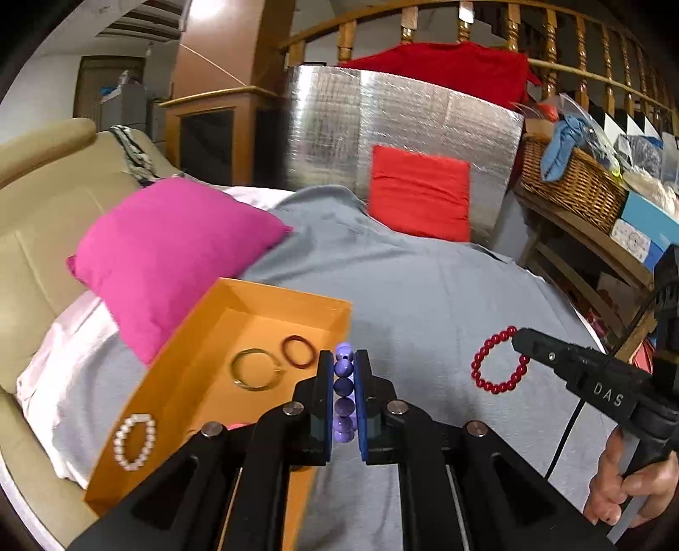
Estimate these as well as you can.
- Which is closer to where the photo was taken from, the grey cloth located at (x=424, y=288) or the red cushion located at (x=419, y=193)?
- The grey cloth.
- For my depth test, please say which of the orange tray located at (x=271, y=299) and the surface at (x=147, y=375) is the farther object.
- The orange tray located at (x=271, y=299).
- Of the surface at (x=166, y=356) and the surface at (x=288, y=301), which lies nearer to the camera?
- The surface at (x=166, y=356).
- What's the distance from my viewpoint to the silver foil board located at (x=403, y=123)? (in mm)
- 869 millimeters.
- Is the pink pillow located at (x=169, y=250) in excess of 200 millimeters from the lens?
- Yes.
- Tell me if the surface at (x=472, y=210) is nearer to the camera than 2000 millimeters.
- Yes.
